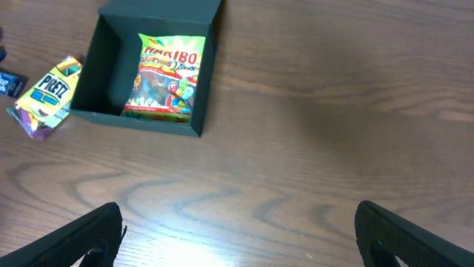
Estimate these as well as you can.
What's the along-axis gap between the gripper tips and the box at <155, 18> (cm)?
37.2cm.
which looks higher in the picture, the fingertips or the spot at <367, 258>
The fingertips are higher in the picture.
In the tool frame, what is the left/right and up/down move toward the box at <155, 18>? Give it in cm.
The gripper should go 13.5cm to the left and 7.9cm up.
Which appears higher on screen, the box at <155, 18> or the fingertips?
In the picture, the box at <155, 18> appears higher than the fingertips.
